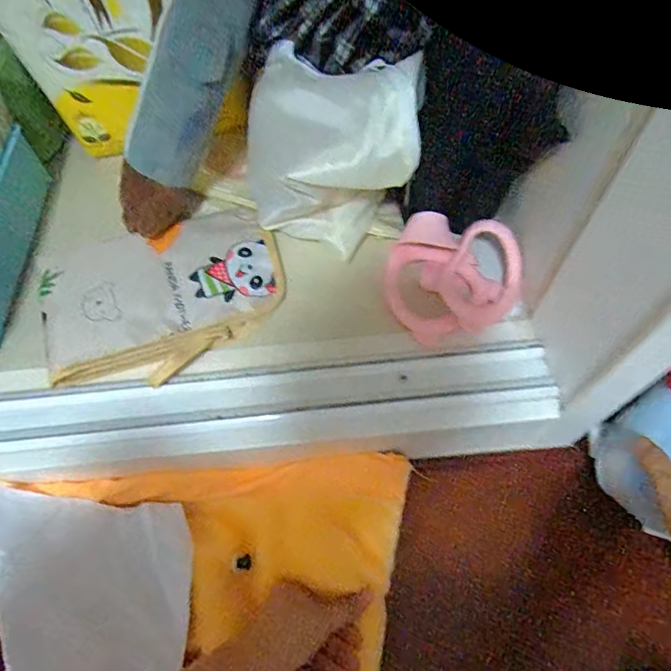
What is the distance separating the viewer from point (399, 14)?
382mm

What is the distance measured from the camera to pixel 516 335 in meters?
0.44

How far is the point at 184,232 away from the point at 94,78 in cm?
20.8

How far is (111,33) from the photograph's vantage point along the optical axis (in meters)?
0.48

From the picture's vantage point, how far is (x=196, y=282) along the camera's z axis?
0.47 m

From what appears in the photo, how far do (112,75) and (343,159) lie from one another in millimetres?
316

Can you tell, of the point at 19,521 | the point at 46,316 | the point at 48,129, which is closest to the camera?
the point at 19,521

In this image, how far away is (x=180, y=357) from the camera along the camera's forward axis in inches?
17.02

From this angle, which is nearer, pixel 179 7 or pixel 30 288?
pixel 179 7

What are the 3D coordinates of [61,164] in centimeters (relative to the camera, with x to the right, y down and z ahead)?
(-36.3, -22.6, 59.8)

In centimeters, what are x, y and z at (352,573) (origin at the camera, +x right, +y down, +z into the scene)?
(1.5, 21.1, 40.0)

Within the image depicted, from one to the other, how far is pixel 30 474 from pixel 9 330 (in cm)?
15.1

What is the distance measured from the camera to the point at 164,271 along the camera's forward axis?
0.47 metres

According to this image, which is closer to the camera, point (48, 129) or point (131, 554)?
point (131, 554)

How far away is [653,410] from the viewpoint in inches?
16.46

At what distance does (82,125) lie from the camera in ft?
1.81

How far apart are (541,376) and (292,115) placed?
1.114ft

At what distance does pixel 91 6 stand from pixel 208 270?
29.1cm

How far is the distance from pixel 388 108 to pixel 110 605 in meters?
0.49

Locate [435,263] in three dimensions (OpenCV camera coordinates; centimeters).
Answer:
(10.1, -7.3, 45.6)

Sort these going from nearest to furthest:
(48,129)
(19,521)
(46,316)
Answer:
(19,521) → (46,316) → (48,129)

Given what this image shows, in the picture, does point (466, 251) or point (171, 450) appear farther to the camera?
point (466, 251)

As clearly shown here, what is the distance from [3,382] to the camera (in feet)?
1.42
